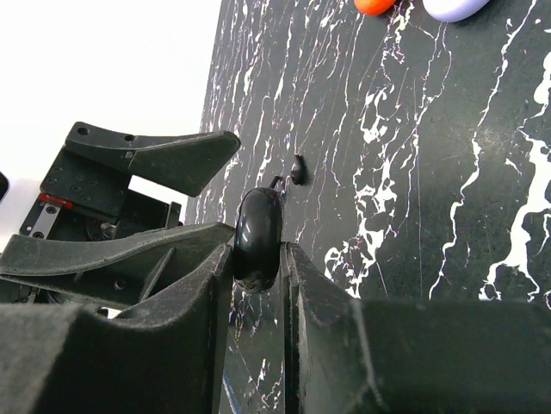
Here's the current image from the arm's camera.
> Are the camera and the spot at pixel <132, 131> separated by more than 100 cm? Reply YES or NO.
NO
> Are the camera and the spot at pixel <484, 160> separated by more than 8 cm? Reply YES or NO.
YES
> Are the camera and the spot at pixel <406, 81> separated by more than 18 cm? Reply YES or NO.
YES
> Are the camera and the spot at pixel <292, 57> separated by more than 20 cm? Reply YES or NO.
YES
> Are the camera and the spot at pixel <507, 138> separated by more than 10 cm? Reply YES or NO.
YES
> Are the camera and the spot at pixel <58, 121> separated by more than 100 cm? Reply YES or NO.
NO
